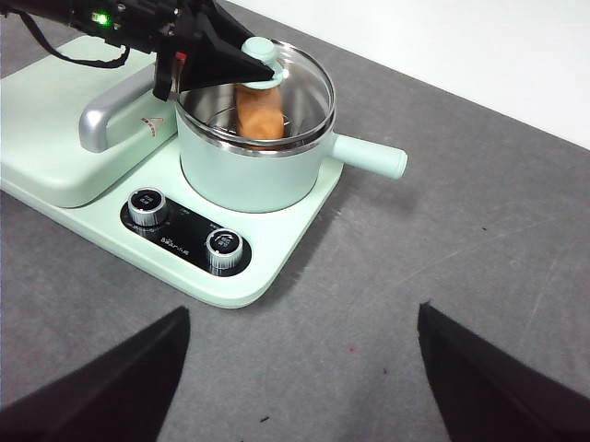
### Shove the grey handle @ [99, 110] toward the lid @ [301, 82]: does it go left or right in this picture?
Right

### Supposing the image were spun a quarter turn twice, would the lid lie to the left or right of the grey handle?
Left

